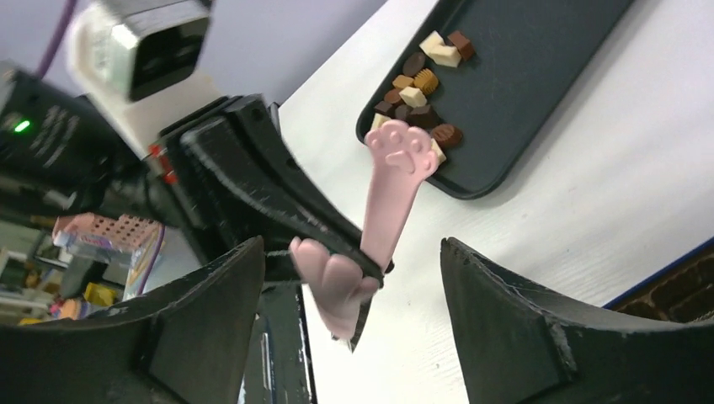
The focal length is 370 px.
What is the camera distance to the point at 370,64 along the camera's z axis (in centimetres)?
57.9

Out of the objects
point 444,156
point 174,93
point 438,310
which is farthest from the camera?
point 444,156

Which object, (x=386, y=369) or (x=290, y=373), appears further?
(x=290, y=373)

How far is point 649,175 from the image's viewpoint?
273 mm

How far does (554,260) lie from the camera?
0.964 feet

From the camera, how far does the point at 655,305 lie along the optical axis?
20.9 centimetres

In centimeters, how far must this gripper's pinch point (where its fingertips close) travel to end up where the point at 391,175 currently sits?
3.3

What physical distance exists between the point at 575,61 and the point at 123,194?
1.312 feet

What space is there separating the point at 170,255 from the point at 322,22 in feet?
1.901

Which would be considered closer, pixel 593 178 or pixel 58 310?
pixel 593 178

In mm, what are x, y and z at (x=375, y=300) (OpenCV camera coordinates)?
(22, 105, 395)

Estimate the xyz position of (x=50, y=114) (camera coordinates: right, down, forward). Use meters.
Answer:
(-0.157, -0.045, 0.185)

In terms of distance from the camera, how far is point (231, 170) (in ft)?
0.578

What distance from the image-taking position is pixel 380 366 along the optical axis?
359mm

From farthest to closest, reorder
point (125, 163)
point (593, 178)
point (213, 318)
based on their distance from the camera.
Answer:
point (593, 178)
point (125, 163)
point (213, 318)

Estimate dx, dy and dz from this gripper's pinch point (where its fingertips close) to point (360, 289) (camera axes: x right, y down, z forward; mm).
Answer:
(4, 26, 30)

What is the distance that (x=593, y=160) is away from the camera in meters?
0.304

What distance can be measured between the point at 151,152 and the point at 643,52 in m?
0.388

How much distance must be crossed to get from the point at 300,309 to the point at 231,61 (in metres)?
0.481

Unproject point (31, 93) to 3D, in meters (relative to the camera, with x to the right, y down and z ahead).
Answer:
(-0.160, -0.054, 0.179)

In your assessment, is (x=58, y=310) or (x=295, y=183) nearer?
(x=295, y=183)

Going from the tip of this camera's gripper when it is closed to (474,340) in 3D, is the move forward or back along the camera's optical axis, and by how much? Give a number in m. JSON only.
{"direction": "back", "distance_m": 0.044}

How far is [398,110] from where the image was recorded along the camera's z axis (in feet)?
1.520

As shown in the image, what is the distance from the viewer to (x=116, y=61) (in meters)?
0.145

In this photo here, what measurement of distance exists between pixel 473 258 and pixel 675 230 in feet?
0.758

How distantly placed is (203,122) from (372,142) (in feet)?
0.295

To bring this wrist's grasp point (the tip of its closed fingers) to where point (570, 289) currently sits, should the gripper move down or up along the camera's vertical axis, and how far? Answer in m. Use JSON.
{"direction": "down", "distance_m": 0.050}
